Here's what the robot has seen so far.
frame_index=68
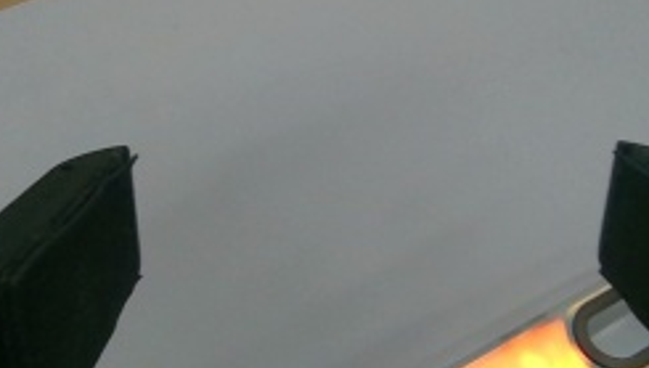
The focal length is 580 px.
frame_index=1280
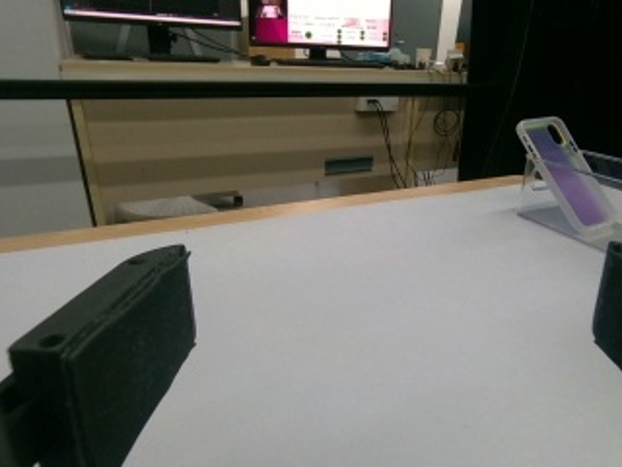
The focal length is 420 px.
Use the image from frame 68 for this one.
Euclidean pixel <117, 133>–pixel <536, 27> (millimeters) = 177
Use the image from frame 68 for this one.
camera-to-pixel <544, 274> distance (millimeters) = 174
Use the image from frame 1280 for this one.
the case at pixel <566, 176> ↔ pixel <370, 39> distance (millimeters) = 1593
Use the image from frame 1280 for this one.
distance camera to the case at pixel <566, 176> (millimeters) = 426
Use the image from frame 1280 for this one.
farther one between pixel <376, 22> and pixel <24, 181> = pixel <376, 22>
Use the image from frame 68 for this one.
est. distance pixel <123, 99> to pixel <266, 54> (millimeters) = 63
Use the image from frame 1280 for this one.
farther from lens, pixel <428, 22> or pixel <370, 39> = pixel <428, 22>
